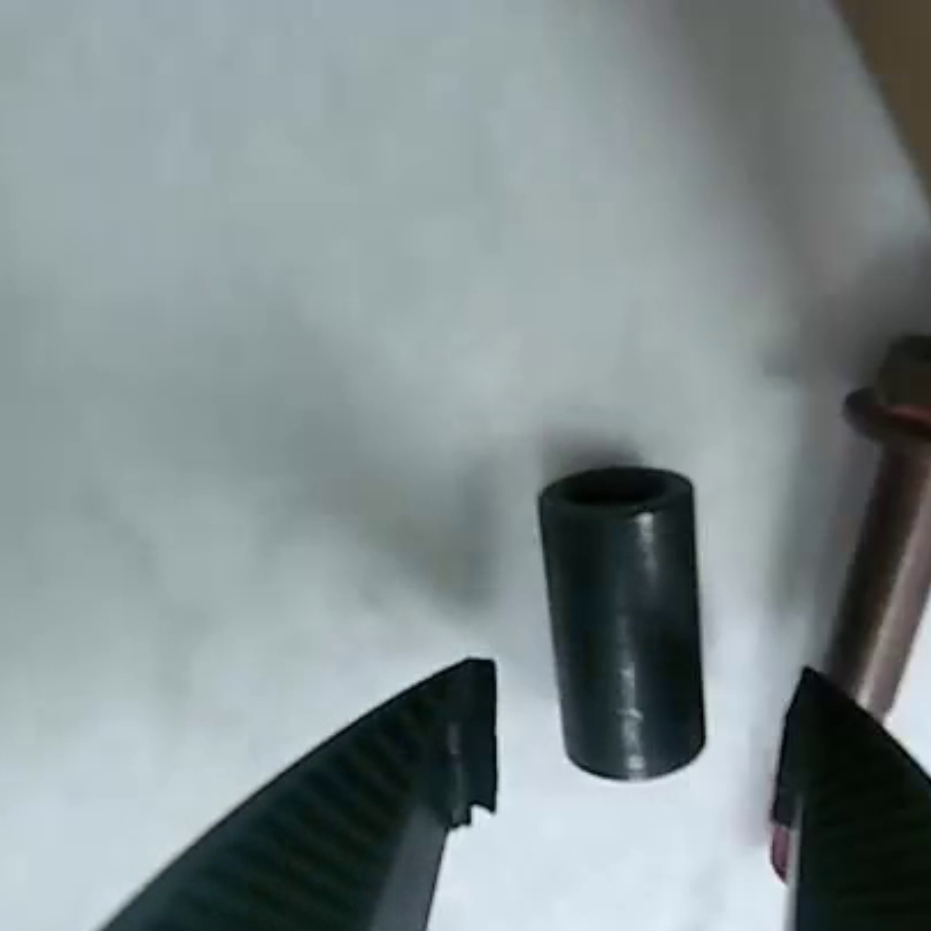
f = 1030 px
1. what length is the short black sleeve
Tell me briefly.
Around 38 millimetres, longest side.
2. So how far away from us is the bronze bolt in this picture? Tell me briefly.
Looks like 123 millimetres.
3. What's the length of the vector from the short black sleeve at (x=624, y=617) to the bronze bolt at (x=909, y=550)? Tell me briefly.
Around 36 millimetres, point to point.
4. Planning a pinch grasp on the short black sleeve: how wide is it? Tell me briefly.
Around 17 millimetres, I'd say.
